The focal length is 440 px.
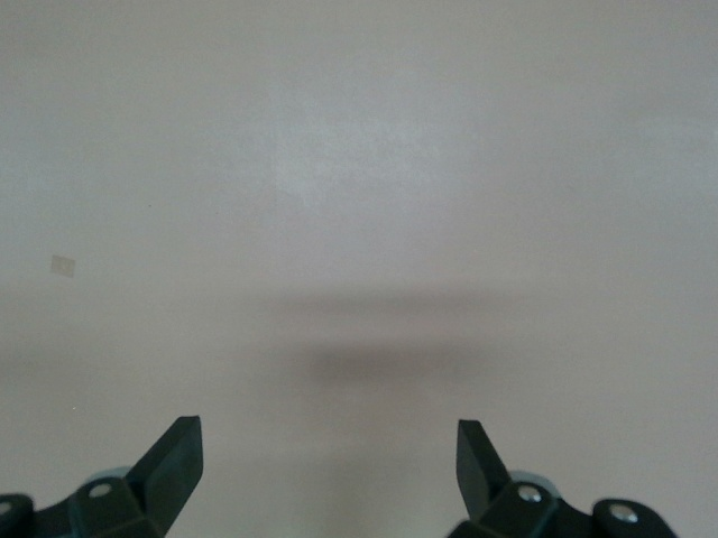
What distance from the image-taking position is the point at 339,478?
590mm

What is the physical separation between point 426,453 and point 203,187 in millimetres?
456

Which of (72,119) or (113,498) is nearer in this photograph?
(113,498)

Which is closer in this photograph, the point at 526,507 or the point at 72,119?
the point at 526,507

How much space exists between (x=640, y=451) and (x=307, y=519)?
0.464 metres

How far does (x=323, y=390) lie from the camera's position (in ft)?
1.889

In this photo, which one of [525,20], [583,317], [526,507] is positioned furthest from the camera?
[583,317]

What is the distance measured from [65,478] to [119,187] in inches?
15.94

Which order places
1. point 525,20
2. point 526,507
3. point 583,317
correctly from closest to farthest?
point 526,507
point 525,20
point 583,317

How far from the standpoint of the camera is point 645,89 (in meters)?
0.530

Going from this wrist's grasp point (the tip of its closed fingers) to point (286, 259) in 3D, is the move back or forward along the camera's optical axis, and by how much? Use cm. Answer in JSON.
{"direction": "forward", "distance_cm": 39.2}

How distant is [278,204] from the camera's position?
54.8cm

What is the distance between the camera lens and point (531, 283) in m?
0.559

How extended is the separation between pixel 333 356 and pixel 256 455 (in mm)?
175

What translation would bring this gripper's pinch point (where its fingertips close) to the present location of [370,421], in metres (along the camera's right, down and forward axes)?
(0.023, 0.143, 0.417)

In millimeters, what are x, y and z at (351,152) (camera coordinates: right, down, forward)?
(-13, -147, 540)

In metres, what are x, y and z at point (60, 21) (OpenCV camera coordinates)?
(-0.366, -0.302, 0.522)

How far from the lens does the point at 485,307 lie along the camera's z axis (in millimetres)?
563

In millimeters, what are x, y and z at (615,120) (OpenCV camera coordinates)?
(315, -187, 535)

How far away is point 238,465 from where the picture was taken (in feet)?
1.929

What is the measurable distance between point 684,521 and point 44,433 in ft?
2.905

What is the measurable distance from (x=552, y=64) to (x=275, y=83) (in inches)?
13.40

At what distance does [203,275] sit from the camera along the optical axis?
1.831 feet

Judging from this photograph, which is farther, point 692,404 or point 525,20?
point 692,404

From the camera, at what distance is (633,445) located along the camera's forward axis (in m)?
0.584

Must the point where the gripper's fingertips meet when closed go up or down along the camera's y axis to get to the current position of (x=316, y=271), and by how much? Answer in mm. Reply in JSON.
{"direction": "up", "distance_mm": 58}

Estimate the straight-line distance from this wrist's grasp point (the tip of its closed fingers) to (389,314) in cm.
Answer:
40.3
